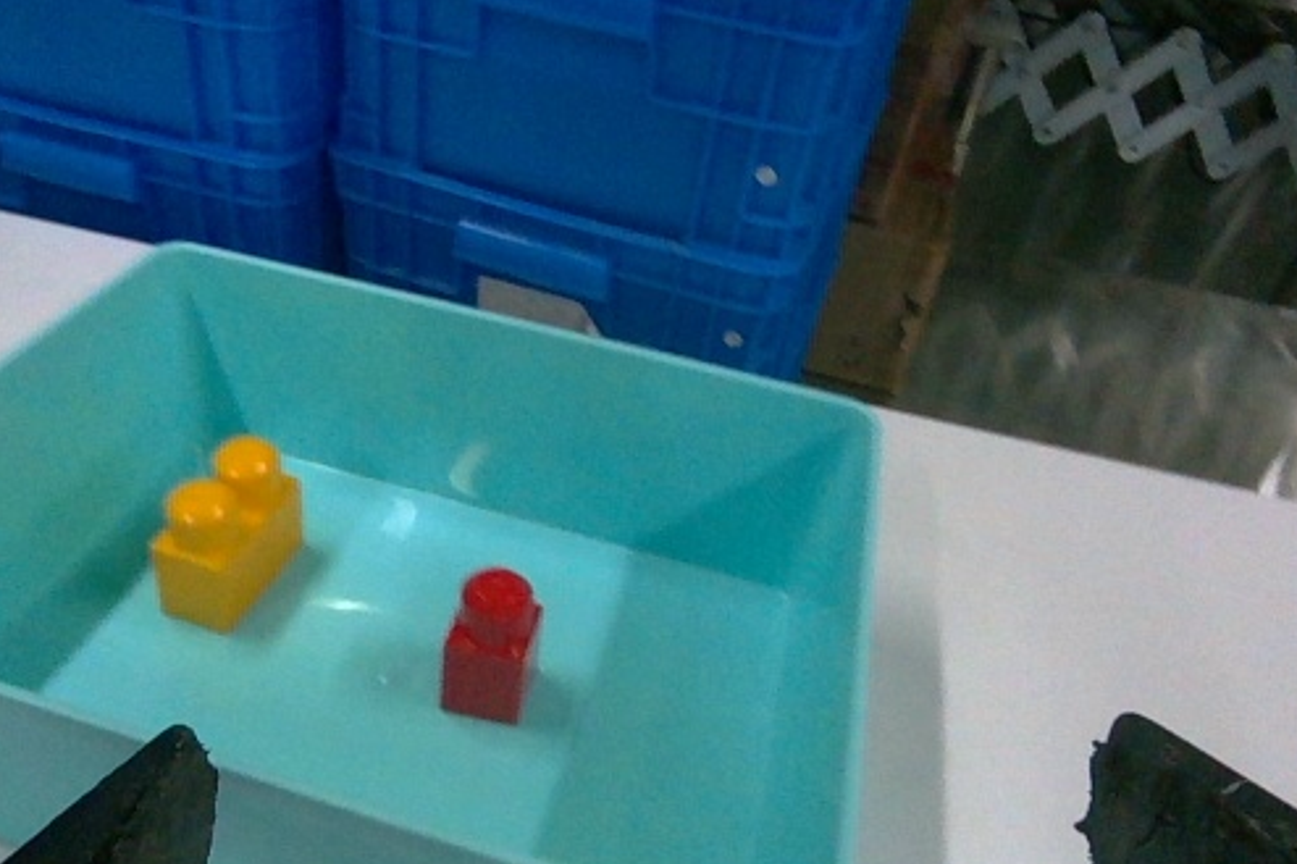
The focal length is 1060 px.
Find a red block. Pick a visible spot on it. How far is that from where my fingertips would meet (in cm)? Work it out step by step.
Where the fingertips would meet: pixel (640, 743), depth ≈ 10.1 cm
Red block: pixel (494, 628), depth ≈ 37.8 cm
Forward = object depth - fingertip depth = 37.8 - 10.1 = 27.7 cm
Right of the fingertips ≈ -2.8 cm
Down from the fingertips ≈ 2.2 cm
Distance = √(forward² + right² + down²) = √(27.7² + (-2.8)² + 2.2²) = 27.9 cm
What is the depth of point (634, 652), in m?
0.438
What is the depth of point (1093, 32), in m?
1.291
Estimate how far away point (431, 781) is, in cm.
38.0
